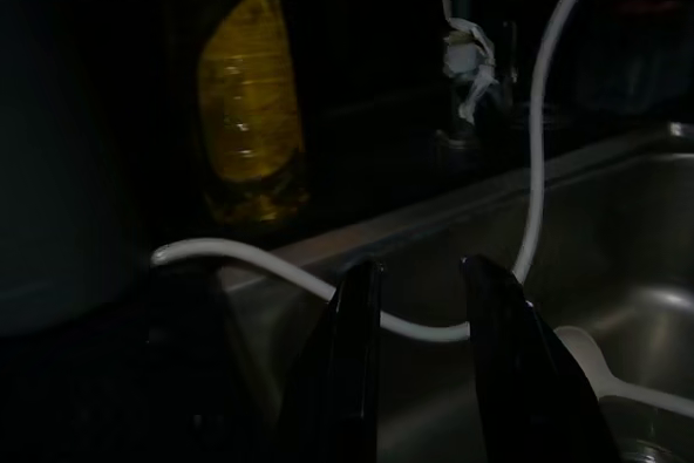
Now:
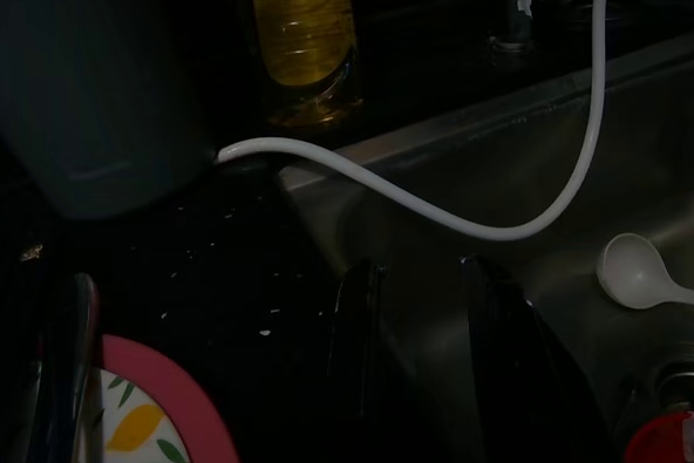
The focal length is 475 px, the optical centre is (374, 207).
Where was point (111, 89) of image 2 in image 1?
[35, 199]
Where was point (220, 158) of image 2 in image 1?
[155, 262]
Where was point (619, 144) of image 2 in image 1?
[558, 239]
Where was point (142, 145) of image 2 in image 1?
[65, 255]
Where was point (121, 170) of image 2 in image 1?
[39, 281]
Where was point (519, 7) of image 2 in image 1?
[461, 115]
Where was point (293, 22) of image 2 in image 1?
[239, 123]
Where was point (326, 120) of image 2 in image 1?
[269, 217]
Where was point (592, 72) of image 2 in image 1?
[531, 171]
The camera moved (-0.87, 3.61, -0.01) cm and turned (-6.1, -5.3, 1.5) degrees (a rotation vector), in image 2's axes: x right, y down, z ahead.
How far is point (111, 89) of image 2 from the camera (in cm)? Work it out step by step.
Same point in image 1: (35, 199)
Lens distortion: small
Without the rotation = (35, 199) rotated by (6.1, 5.3, -1.5) degrees = (95, 158)
Disparity in y = 158 - 89 = 69 px
Pixels from centre = 158 - 207 = -49 px
Depth = (focal length * move down - pixels from centre * move ahead) / disparity = (475 * 3.61 - (-49) * (-0.01)) / 69 = (1714.75 - 0.49) / 69 = 1714.26 / 69 = 24.8 cm
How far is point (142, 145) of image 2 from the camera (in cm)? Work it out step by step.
Same point in image 1: (65, 255)
Lens distortion: small
Without the rotation = (65, 255) rotated by (6.1, 5.3, -1.5) degrees = (126, 210)
Disparity in y = 210 - 145 = 65 px
Pixels from centre = 210 - 207 = 3 px
Depth = (focal length * move down - pixels from centre * move ahead) / disparity = (475 * 3.61 - 3 * (-0.01)) / 65 = (1714.75 - (-0.03)) / 65 = 1714.78 / 65 = 26.4 cm
